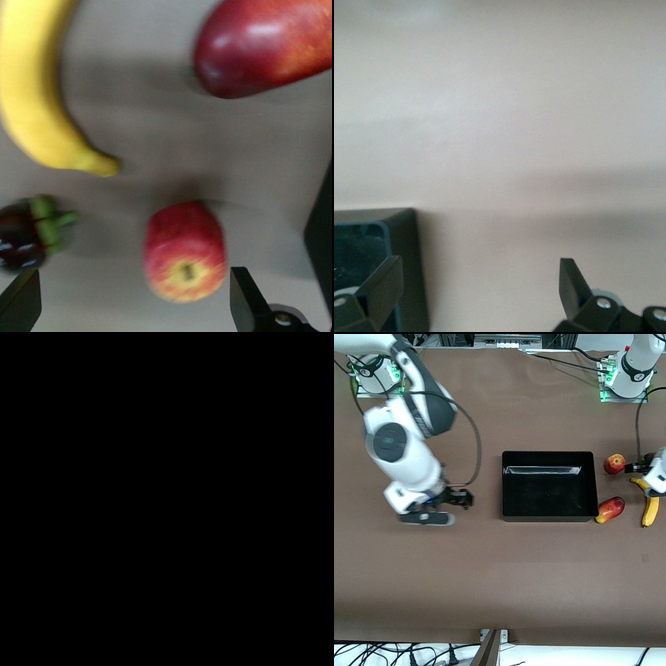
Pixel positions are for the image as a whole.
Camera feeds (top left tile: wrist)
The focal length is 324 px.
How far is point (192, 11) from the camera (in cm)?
22.0
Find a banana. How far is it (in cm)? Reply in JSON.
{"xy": [33, 66], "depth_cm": 20.9}
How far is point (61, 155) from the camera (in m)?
0.243
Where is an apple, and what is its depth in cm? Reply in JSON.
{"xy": [185, 252], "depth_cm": 23.3}
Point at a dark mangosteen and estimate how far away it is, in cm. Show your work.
Pixel: (13, 232)
Endpoints: (7, 206), (47, 255)
Size in pixels = √((47 - 7)² + (255 - 206)²) = 63 px
Physical size ≈ 5.4 cm
Distance = focal length × physical size / size in pixels = 324 × 5.4 / 63 = 27.8 cm
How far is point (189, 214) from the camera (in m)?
0.255
